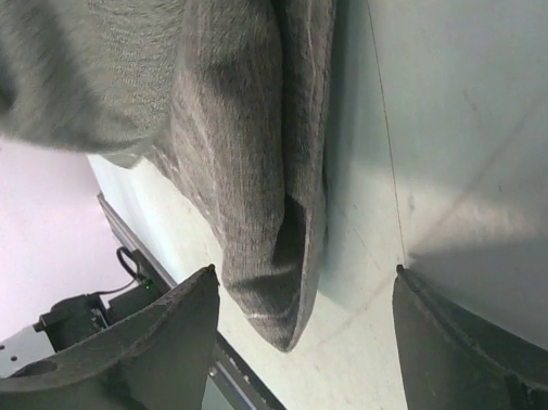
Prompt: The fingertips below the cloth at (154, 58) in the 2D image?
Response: Yes.

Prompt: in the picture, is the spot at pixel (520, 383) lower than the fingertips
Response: Yes.

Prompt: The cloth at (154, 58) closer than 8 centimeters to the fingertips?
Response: No.

